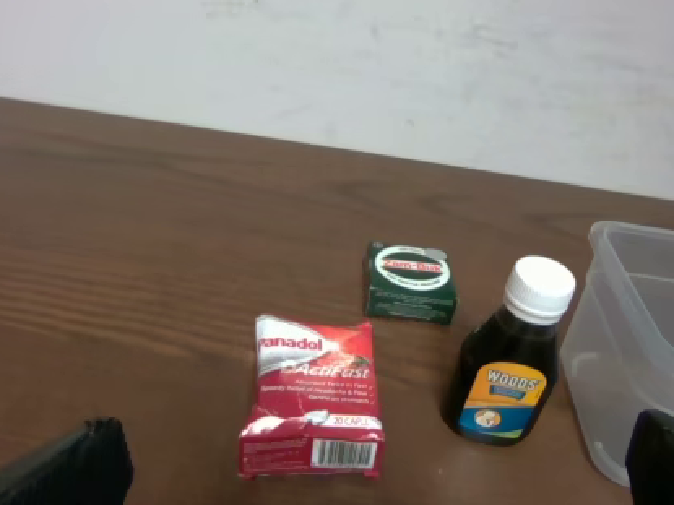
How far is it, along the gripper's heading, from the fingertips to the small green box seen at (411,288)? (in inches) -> Close to 9.8 inches.
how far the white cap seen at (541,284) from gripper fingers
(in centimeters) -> Close to 16.6 centimeters.
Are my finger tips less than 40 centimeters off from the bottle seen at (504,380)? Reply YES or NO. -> YES
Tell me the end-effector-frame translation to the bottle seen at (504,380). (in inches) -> Using the gripper's own axes, the move from the fingertips to the bottle seen at (504,380) is 2.8 inches to the right, 4.1 inches down and 5.5 inches forward.
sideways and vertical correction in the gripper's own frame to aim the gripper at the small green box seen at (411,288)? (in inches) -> It's 1.2 inches to the right and 4.4 inches down in the gripper's frame.
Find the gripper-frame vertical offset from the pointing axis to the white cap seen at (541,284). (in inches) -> The up/down move of the end effector in its own frame that lines it up with the white cap seen at (541,284) is 1.8 inches down.
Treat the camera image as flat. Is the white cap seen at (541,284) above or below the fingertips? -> The white cap seen at (541,284) appears above the fingertips in the camera image.
